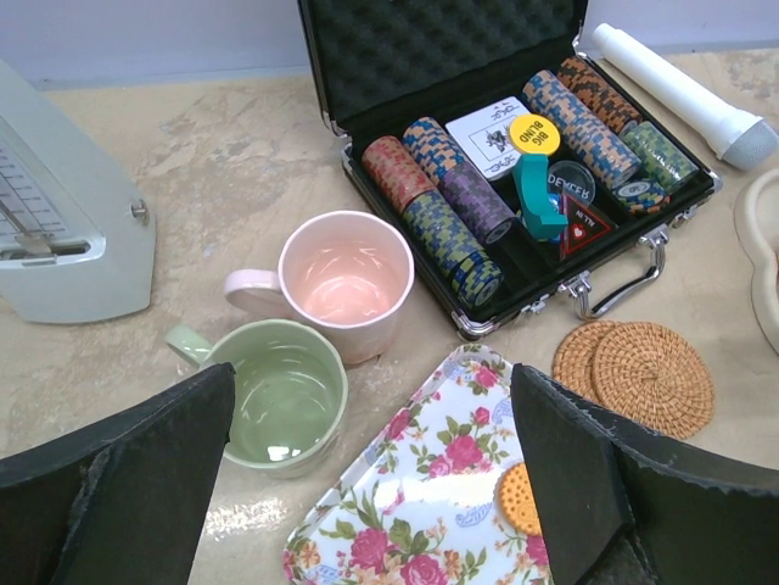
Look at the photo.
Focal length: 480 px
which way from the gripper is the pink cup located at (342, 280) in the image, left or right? left
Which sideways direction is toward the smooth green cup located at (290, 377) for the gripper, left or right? left
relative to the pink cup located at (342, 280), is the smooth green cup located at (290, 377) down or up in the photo down
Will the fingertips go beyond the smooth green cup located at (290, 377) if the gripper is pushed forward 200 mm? Yes.
